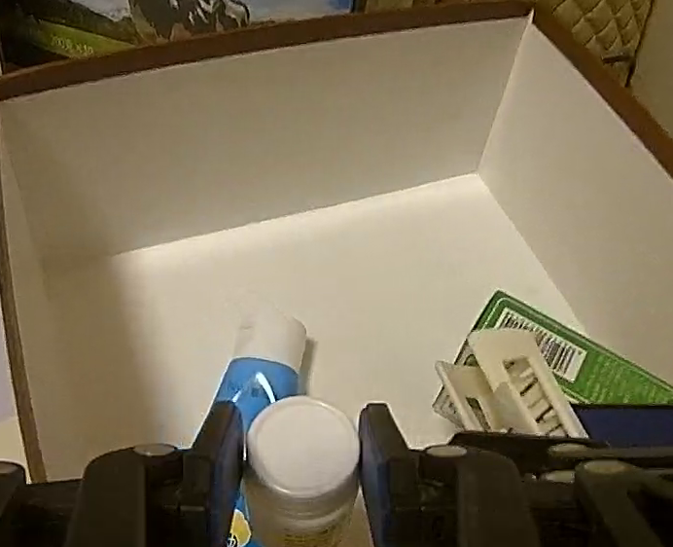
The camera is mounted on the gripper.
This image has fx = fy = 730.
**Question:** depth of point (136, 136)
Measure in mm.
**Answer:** Around 284 mm

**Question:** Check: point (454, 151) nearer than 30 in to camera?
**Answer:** Yes

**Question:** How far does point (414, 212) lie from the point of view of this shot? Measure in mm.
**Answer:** Around 380 mm

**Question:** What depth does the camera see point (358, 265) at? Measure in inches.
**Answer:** Around 14.0 in

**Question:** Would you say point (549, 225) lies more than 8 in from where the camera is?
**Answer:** Yes

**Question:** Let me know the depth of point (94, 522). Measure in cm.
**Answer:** Around 8.0 cm

